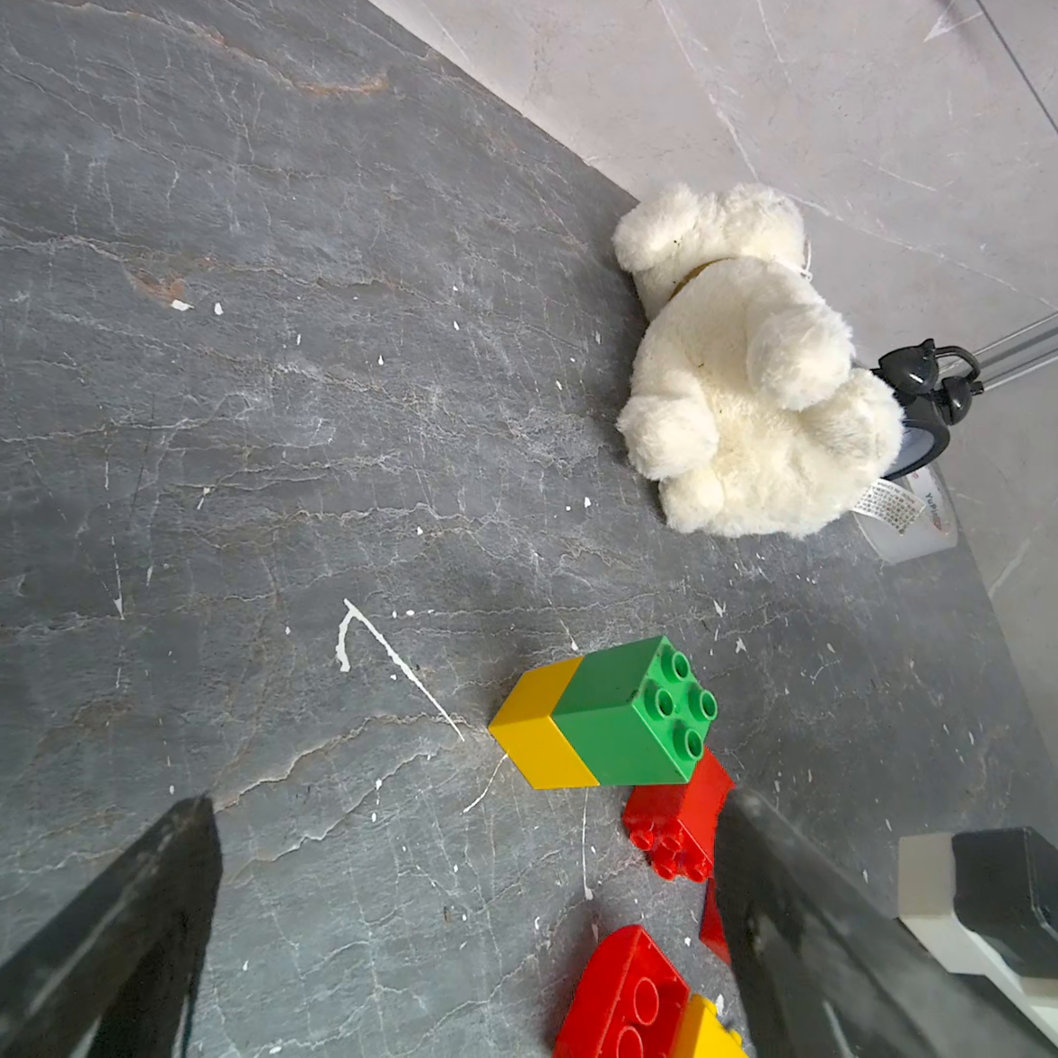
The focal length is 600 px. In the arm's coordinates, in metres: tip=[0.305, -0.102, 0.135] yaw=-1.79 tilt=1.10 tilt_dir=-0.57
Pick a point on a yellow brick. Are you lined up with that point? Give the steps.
Yellow brick: pixel (536, 745)
Going straight down, the gripper lands at: (243, 852)
Error right in the image ≈ 0.099 m
Error up in the image ≈ 0.033 m
Image right, in the arm's axes = (cos(yaw), sin(yaw)) = (cos(-1.79), sin(-1.79)) = (-0.217, -0.976)
Image up, in the arm's axes = (-sin(yaw), cos(yaw)) = (0.976, -0.217)
Move = error right × image right + error up × image up = 0.099 × (-0.217, -0.976) + 0.033 × (0.976, -0.217) = (0.011, -0.104) m
Target = tip + move = (0.305, -0.102) + (0.011, -0.104) = (0.316, -0.206) m
Distance to move = √(0.011² + (-0.104)²) = 0.105 m
Lined up (within 0.02 m)? 0.105 ≥ 0.02, so no
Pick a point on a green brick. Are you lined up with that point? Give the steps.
Green brick: pixel (639, 711)
Going straight down, the gripper lands at: (243, 852)
Error right in the image ≈ 0.096 m
Error up in the image ≈ 0.036 m
Image right, in the arm's axes = (cos(yaw), sin(yaw)) = (cos(-1.79), sin(-1.79)) = (-0.217, -0.976)
Image up, in the arm's axes = (-sin(yaw), cos(yaw)) = (0.976, -0.217)
Move = error right × image right + error up × image up = 0.096 × (-0.217, -0.976) + 0.036 × (0.976, -0.217) = (0.014, -0.102) m
Target = tip + move = (0.305, -0.102) + (0.014, -0.102) = (0.319, -0.204) m
Distance to move = √(0.014² + (-0.102)²) = 0.103 m
Lined up (within 0.02 m)? 0.103 ≥ 0.02, so no
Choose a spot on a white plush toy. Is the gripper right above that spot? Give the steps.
White plush toy: pixel (758, 427)
Going straight down, the gripper lands at: (243, 852)
Error right in the image ≈ 0.231 m
Error up in the image ≈ 0.198 m
Image right, in the arm's axes = (cos(yaw), sin(yaw)) = (cos(-1.79), sin(-1.79)) = (-0.217, -0.976)
Image up, in the arm's axes = (-sin(yaw), cos(yaw)) = (0.976, -0.217)
Move = error right × image right + error up × image up = 0.231 × (-0.217, -0.976) + 0.198 × (0.976, -0.217) = (0.143, -0.268) m
Target = tip + move = (0.305, -0.102) + (0.143, -0.268) = (0.448, -0.370) m
Distance to move = √(0.143² + (-0.268)²) = 0.304 m
Lined up (within 0.02 m)? 0.304 ≥ 0.02, so no
